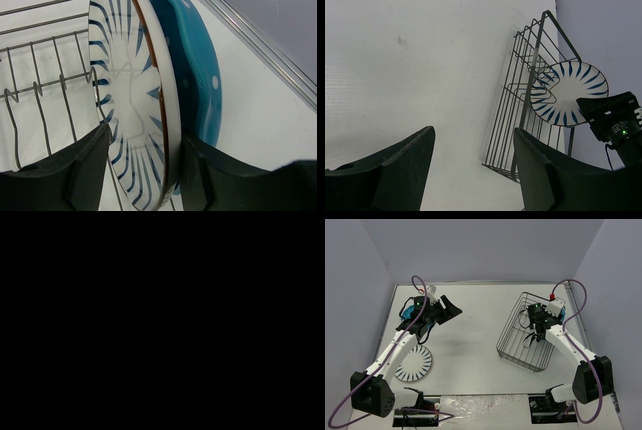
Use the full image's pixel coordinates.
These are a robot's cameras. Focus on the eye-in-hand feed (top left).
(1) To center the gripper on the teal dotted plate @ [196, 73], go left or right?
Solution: right
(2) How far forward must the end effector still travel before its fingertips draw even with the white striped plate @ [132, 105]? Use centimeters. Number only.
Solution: 3.2
